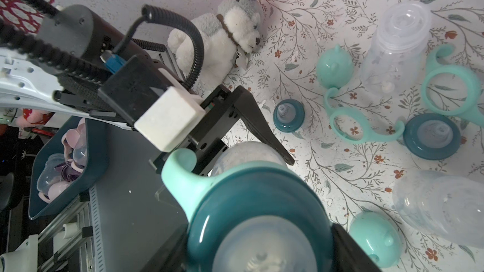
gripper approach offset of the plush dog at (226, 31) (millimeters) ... 411
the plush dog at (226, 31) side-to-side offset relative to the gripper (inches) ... left by 3.2
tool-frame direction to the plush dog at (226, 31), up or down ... up
